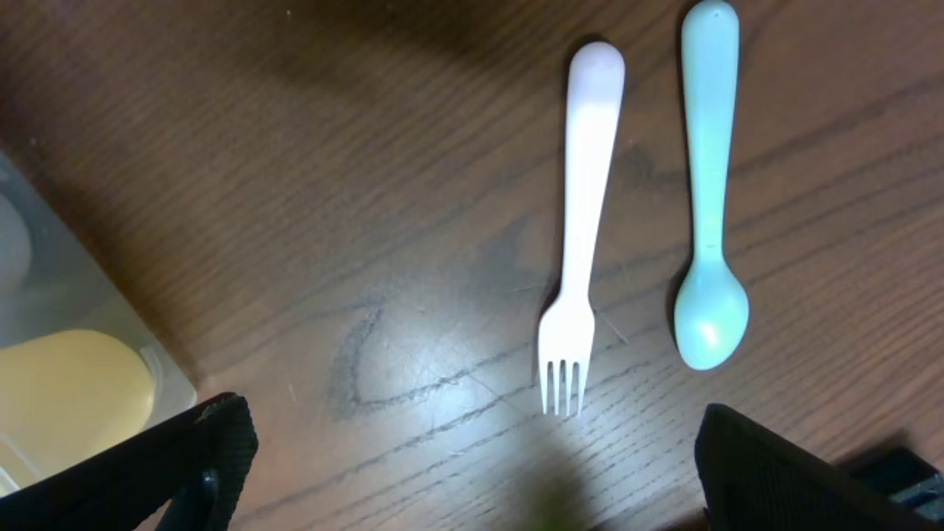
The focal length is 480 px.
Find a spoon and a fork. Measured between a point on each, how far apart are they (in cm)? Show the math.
Spoon: at (713, 310), depth ≈ 21.1 cm
Fork: at (598, 71), depth ≈ 18.7 cm
Gap in the image plane ≈ 11.2 cm
Depth gap = 21.1 - 18.7 = 2.4 cm
Distance = √(gap in the image plane² + depth gap²) = √(11.2² + 2.4²) = 11.5 cm
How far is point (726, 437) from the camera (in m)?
0.082
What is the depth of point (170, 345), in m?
0.224
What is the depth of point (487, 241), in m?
0.213
